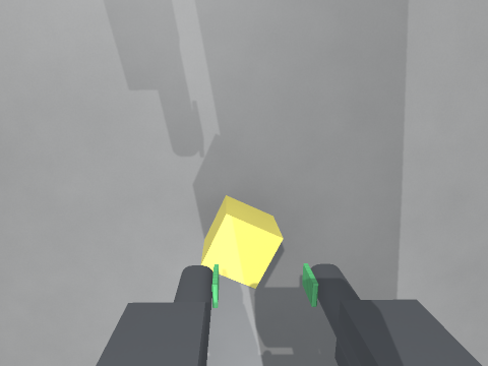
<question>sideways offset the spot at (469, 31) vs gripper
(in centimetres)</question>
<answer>10.4 cm to the right.</answer>
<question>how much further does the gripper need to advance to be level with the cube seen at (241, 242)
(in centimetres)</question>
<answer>1.3 cm.</answer>
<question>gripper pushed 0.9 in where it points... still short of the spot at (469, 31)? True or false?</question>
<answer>True.</answer>
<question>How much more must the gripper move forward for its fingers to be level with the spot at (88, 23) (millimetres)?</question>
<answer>41 mm.</answer>
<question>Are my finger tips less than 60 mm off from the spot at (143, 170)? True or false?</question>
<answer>False.</answer>
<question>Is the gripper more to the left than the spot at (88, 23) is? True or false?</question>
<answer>False.</answer>
